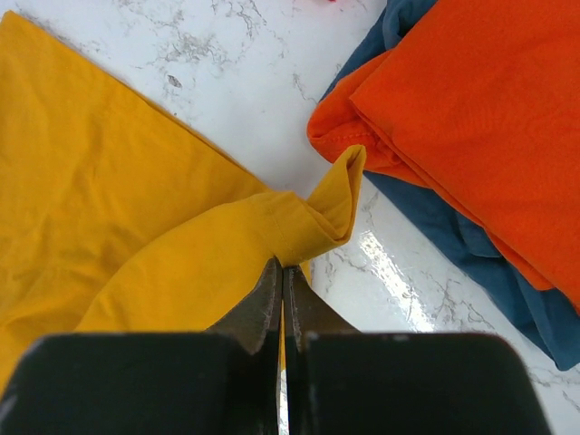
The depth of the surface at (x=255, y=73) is 25.8 centimetres.
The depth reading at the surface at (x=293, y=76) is 25.4 centimetres.
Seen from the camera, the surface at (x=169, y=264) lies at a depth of 22.3 centimetres.
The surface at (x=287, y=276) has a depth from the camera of 12.2 centimetres.
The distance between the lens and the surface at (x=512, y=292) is 22.0 centimetres.
